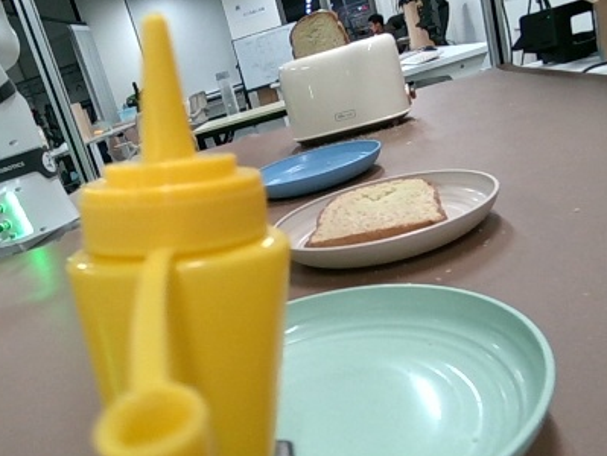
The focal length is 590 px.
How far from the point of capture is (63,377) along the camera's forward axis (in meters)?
0.404

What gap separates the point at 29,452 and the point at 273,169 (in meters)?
0.631

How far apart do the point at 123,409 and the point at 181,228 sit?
0.031 metres

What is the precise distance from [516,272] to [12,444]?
33.0 cm

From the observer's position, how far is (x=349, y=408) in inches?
10.95

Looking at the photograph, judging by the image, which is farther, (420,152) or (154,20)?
(420,152)

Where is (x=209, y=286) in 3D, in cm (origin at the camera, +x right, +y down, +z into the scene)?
(-1.6, 1.0, 9.8)

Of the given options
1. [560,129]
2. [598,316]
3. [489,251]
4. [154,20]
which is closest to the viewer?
[154,20]

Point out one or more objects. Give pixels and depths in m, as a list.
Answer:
- yellow squeeze bottle (177, 304): 0.097 m

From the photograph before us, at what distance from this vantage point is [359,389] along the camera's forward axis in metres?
0.292

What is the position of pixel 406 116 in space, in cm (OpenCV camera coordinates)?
(20.5, -22.3, 122.1)

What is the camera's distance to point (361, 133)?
3.799 ft

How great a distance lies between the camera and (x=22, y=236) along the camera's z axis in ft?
3.123

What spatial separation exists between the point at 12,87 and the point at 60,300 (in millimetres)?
538

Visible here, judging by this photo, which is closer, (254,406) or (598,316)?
(254,406)

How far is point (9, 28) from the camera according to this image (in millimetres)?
999

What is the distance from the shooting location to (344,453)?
0.246 meters

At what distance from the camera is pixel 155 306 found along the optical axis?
3.65 inches
